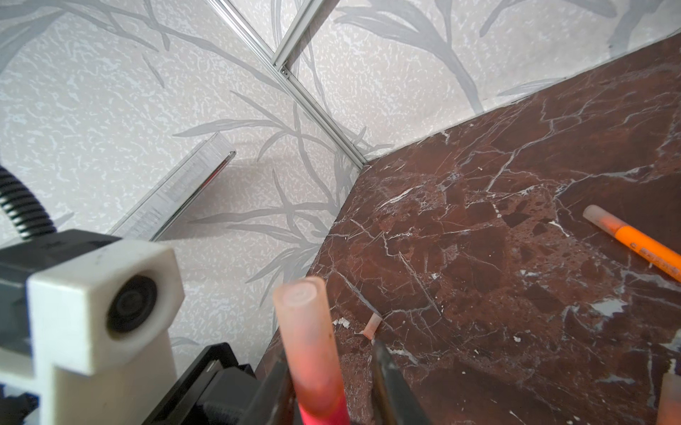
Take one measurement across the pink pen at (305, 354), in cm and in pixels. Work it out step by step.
Physical size ≈ 1.4 cm
Opposite edges: (286, 358), (336, 349)
Apparent size = sqrt((336 - 286)^2 + (358 - 349)^2) = 51 px
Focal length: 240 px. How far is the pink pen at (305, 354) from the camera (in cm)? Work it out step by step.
Distance from the camera = focal length * physical size / apparent size = 240 * 1.4 / 51 = 6.6 cm
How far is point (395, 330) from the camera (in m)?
0.353
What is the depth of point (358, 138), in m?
0.795
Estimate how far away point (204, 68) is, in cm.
61.7
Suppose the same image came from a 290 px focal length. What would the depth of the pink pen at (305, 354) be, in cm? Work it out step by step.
Distance from the camera = focal length * physical size / apparent size = 290 * 1.4 / 51 = 8.0 cm
